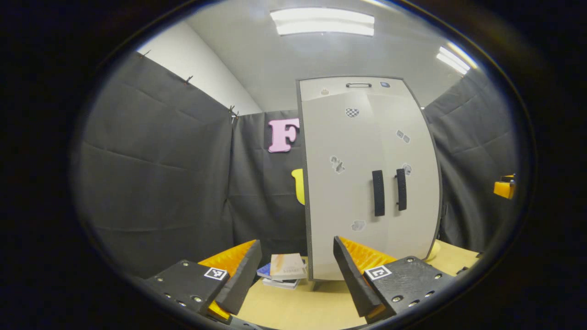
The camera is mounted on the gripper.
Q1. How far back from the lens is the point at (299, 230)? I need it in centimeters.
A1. Approx. 108.7 centimeters.

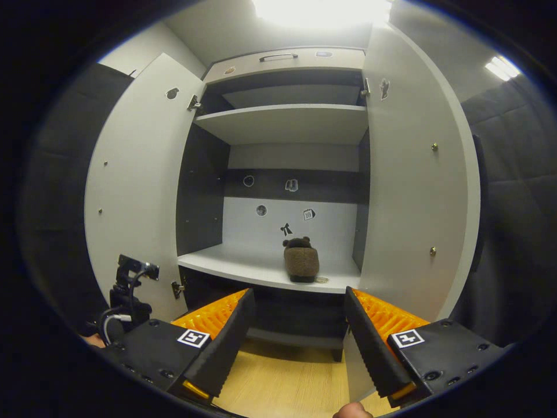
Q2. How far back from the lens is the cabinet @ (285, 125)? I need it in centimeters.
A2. Approx. 49.4 centimeters.

